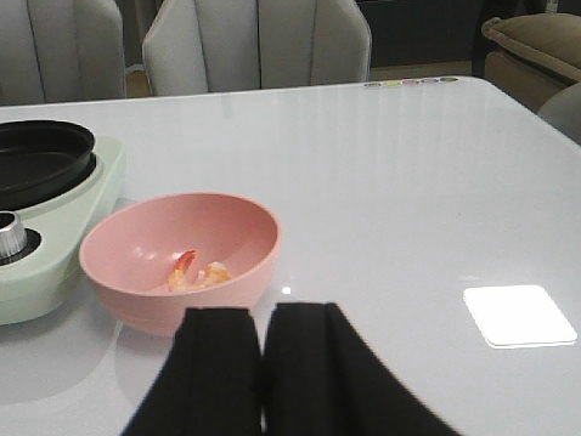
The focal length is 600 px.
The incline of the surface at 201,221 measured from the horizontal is 67 deg.
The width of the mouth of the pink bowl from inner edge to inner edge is 128 millimetres.
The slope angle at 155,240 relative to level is 67 deg.
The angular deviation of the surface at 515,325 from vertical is 89 deg.
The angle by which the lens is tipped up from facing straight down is 61 deg.
